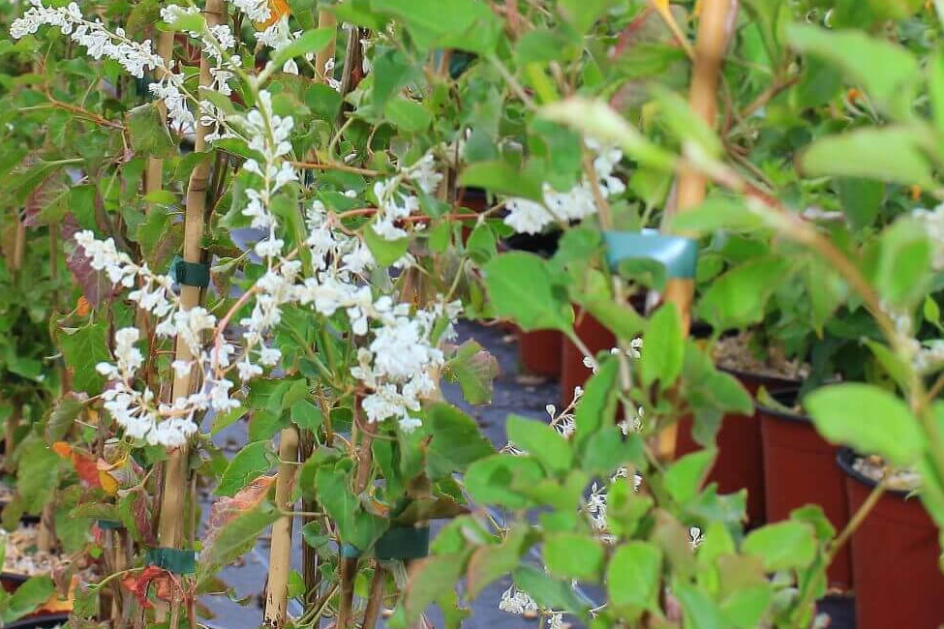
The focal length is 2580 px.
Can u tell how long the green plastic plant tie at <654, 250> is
Best guess, 42 millimeters.
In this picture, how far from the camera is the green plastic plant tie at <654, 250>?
1165 millimeters.
